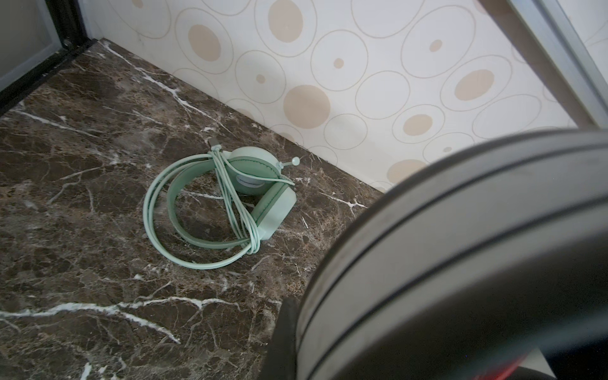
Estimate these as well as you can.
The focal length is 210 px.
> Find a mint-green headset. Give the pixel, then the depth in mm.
273,211, 331 mm
